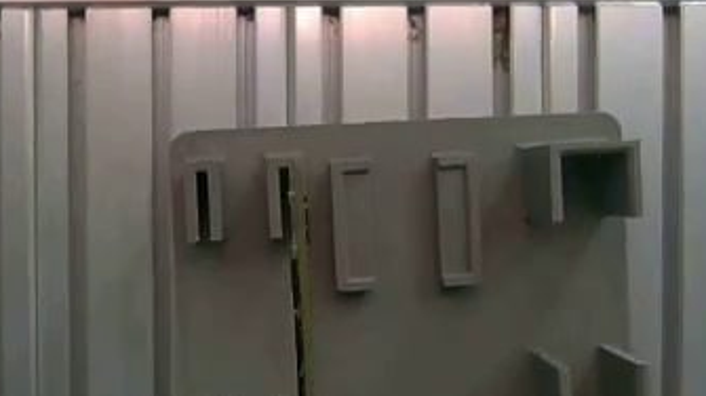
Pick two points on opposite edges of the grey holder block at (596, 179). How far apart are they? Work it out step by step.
Actual span: about 4.6 cm
Edge pixels: (526, 185), (639, 176)
Span in the image = sqrt((639 - 526)^2 + (185 - 176)^2) = 113 px
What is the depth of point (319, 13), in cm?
39.0
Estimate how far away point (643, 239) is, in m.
0.387
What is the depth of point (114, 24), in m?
0.392
